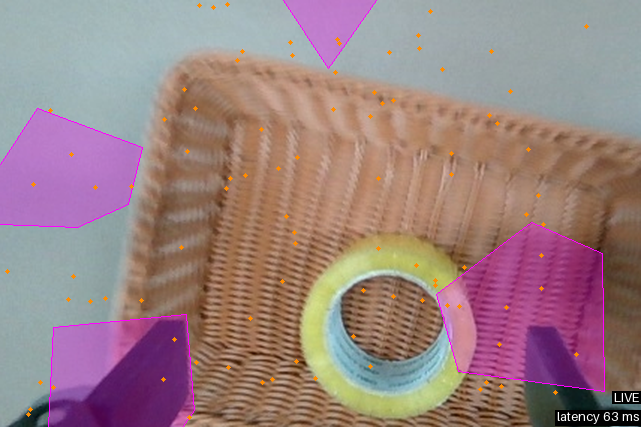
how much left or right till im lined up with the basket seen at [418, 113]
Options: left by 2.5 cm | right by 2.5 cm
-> right by 2.5 cm
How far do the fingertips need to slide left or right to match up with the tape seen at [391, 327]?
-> right by 0.8 cm
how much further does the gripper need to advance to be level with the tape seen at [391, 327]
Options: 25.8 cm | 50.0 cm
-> 25.8 cm
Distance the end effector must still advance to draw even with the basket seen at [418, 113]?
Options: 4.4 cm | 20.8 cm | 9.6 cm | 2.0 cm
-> 20.8 cm
